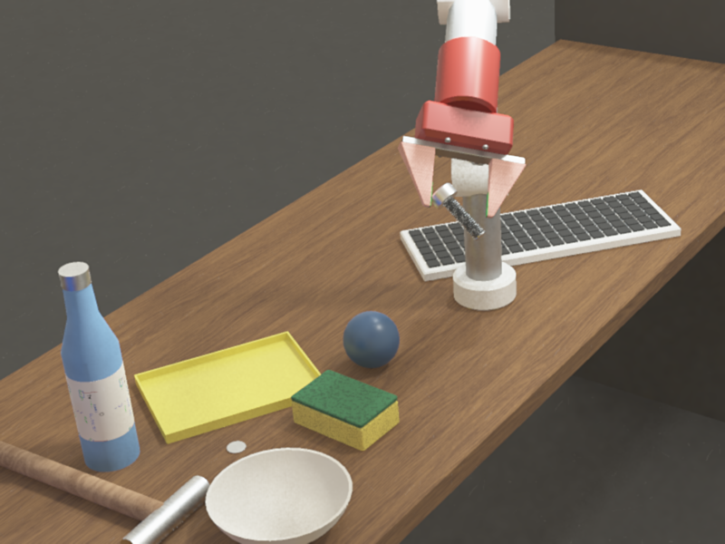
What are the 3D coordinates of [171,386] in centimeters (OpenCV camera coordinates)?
(-22.4, 13.4, 152.8)

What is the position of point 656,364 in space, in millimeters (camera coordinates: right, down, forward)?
(609, 192, 2700)

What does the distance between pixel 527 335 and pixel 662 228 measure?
0.31 metres

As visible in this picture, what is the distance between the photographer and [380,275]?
1.73 meters

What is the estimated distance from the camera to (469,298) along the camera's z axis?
5.330ft

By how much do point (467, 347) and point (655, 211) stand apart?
1.329 feet

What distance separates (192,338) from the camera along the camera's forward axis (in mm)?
1627

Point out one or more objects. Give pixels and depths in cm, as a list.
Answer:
- keyboard [546,233]: 176.4 cm
- sponge [345,409]: 140.1 cm

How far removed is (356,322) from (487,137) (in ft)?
1.39

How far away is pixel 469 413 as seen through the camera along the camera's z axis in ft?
4.72

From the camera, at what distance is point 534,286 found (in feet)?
5.50

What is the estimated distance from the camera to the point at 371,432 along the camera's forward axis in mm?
1392

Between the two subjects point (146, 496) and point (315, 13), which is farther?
point (315, 13)

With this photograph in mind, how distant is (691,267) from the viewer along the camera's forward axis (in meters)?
2.54

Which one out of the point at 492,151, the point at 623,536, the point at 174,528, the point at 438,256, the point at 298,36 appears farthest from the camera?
the point at 298,36

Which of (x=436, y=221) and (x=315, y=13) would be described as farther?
(x=315, y=13)

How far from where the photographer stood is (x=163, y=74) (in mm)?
4798

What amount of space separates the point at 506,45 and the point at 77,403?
364.9 centimetres
